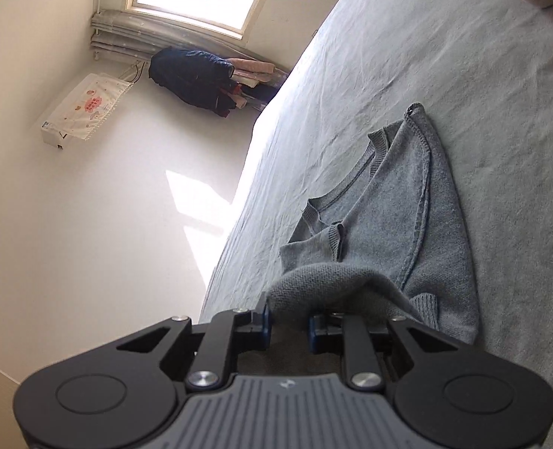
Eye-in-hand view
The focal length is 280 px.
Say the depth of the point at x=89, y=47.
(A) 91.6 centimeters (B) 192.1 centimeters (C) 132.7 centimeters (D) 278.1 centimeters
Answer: (B)
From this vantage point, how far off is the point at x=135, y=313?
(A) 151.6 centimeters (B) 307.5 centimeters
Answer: (A)
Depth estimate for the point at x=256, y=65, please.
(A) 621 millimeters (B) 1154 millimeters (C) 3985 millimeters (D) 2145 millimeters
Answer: (D)
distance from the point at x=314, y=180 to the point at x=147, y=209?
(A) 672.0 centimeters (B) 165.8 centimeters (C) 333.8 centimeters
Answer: (B)
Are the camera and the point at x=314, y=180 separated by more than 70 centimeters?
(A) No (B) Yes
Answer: (A)
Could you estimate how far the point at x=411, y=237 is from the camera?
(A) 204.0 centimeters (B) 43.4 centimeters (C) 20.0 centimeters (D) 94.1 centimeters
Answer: (C)
